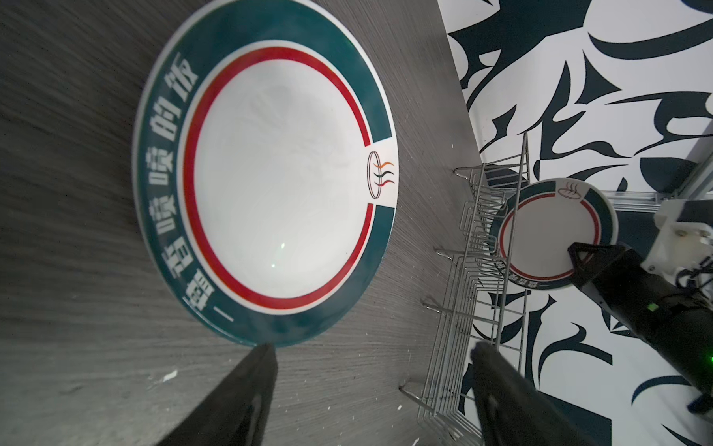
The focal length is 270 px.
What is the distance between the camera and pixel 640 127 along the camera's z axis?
0.467 meters

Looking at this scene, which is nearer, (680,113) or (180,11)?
(180,11)

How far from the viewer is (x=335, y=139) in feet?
0.702

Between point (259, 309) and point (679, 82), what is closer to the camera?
point (259, 309)

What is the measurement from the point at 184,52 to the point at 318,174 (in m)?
0.107

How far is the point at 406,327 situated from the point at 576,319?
0.548 meters

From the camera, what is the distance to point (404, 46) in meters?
0.293

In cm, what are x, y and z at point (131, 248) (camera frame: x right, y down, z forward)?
(-10.0, 1.0, 12.5)

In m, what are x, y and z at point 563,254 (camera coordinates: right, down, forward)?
(0.302, 0.043, 0.372)

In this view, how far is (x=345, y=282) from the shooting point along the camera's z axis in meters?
0.228

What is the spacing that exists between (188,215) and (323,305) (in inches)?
4.43

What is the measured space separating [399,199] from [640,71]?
1.478 ft

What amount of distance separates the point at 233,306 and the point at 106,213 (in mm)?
68

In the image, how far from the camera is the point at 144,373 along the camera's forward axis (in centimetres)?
13.3

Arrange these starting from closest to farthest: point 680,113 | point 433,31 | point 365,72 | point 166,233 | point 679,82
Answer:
point 166,233 < point 365,72 < point 433,31 < point 679,82 < point 680,113

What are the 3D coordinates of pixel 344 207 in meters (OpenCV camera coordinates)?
(-0.010, -0.013, 0.231)

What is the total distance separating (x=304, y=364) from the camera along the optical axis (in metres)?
0.219

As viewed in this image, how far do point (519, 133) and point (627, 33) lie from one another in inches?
9.58

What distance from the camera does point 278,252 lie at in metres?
0.182

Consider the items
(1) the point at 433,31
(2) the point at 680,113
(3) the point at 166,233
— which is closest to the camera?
(3) the point at 166,233

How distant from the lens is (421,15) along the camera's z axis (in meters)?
0.317

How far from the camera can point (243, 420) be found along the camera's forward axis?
80 millimetres

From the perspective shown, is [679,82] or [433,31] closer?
[433,31]
